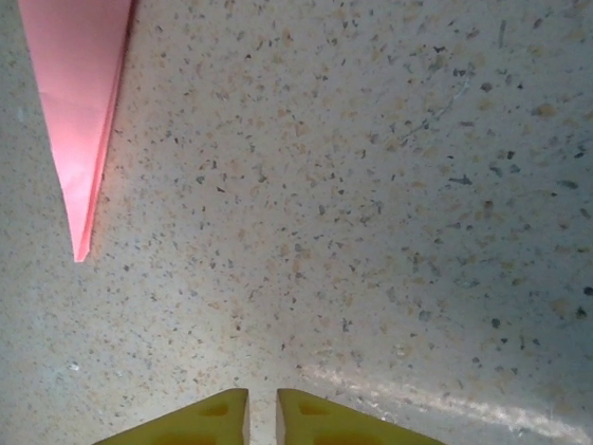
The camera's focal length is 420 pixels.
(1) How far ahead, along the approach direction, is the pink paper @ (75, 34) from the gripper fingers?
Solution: 0.164 meters
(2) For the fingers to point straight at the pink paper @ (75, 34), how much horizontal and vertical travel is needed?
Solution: 0.093 meters to the left and 0.081 meters up
